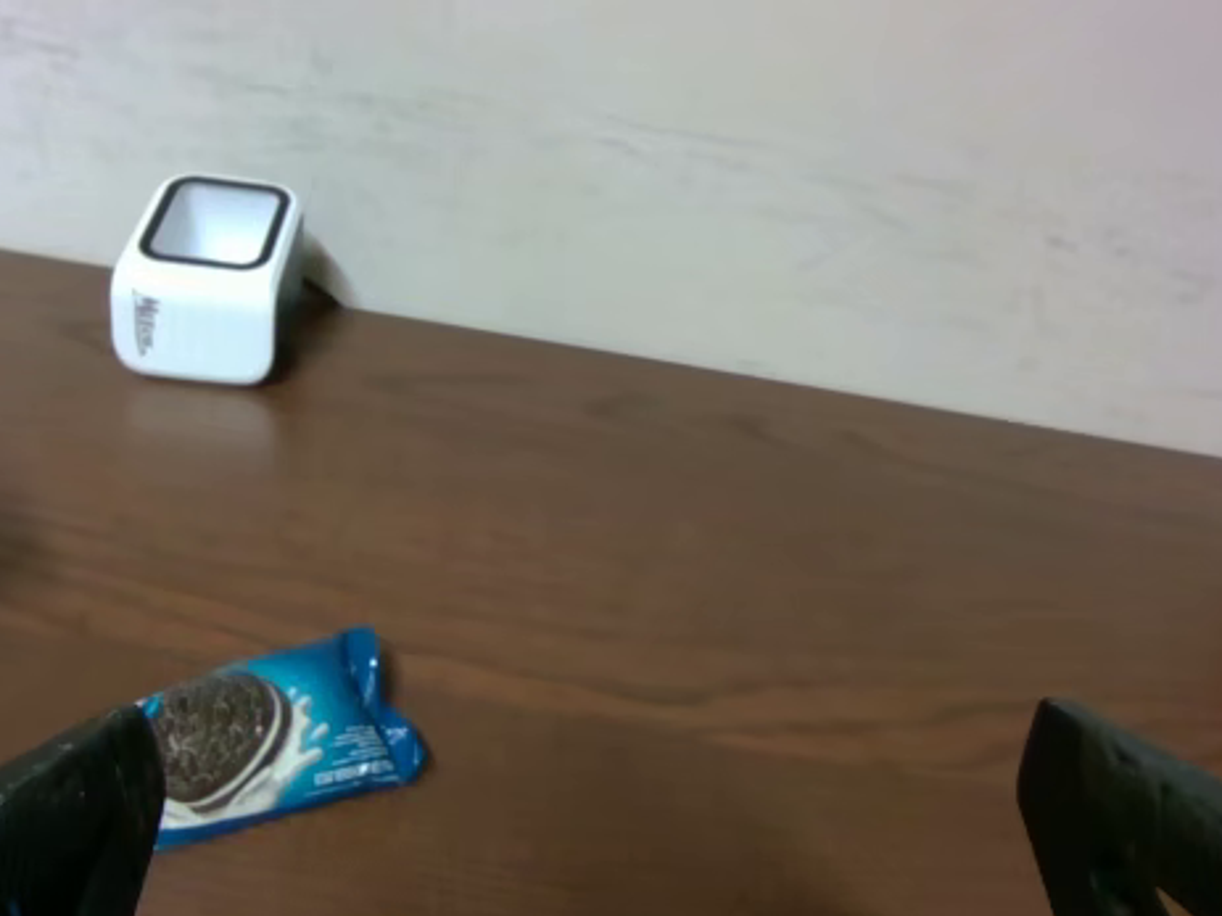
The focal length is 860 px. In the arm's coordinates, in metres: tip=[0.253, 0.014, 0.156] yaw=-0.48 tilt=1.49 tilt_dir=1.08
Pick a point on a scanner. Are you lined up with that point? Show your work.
Scanner: pixel (209, 278)
Spot straight below the gripper: below the picture
Error right in the picture ≈ -0.193 m
Error up in the picture ≈ 0.386 m
Picture right, in the arm's axes = (cos(yaw), sin(yaw)) = (cos(-0.48), sin(-0.48)) = (0.887, -0.462)
Picture up, in the arm's axes = (-sin(yaw), cos(yaw)) = (0.462, 0.887)
Move = error right × picture right + error up × picture up = -0.193 × (0.887, -0.462) + 0.386 × (0.462, 0.887) = (0.007, 0.432) m
Target = tip + move = (0.253, 0.014) + (0.007, 0.432) = (0.260, 0.446) m
Length of the move = √(0.007² + 0.432²) = 0.432 m
Lined up (within 0.02 m)? 0.432 ≥ 0.02, so no
